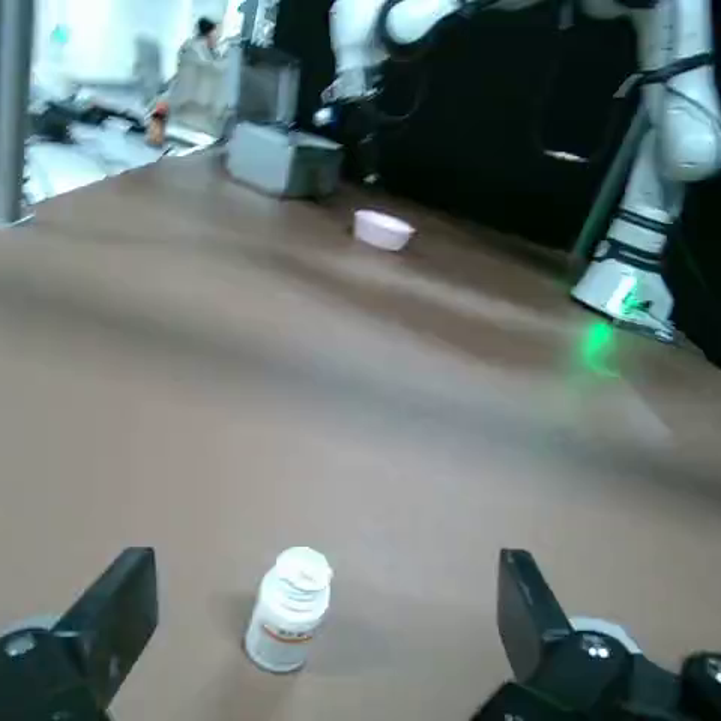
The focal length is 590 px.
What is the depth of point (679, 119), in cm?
105.2
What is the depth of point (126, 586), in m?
0.123
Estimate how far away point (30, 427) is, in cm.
38.8
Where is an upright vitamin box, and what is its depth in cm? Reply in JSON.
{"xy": [290, 609], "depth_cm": 26.7}
